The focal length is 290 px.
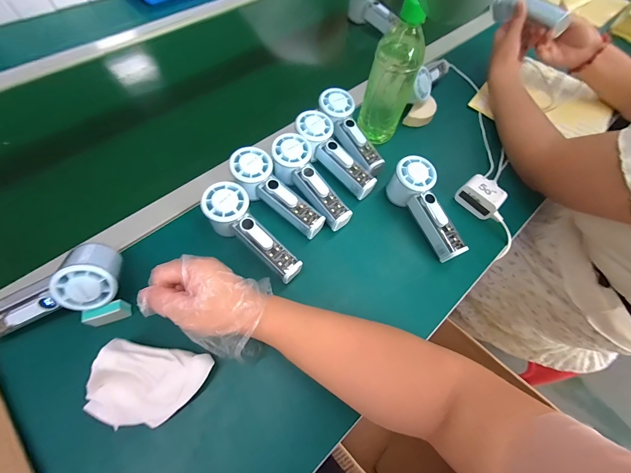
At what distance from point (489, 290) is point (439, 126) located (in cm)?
36.7

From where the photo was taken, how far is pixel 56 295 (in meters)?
0.298

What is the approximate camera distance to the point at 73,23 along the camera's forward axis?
2.177 feet

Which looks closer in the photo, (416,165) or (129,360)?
(129,360)

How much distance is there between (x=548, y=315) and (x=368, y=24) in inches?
29.21

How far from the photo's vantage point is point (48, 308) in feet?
1.010

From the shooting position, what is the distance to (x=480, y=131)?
0.535 meters

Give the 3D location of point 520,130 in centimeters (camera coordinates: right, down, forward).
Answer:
(36.5, -19.0, 51.2)

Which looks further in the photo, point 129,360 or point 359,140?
point 359,140

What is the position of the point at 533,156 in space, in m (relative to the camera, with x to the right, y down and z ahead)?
(0.386, -0.142, 0.508)

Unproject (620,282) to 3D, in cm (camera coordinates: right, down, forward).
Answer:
(45.3, 6.9, 42.6)

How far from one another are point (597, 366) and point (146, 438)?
2.744ft

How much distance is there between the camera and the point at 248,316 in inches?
11.58

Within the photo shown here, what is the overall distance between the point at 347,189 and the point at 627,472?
1.227 ft

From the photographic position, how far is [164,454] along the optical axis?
0.975ft

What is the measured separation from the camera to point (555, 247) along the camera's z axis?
50.7 centimetres

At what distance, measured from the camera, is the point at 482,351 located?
0.648 meters

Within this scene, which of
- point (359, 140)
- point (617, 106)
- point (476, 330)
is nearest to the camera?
point (359, 140)

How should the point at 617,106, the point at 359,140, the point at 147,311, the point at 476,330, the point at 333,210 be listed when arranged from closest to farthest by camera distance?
the point at 147,311, the point at 333,210, the point at 359,140, the point at 617,106, the point at 476,330

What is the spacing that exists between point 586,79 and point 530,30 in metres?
0.182

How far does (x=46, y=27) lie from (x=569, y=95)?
1.151 m

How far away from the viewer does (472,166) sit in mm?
508

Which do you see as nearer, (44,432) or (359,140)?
(44,432)
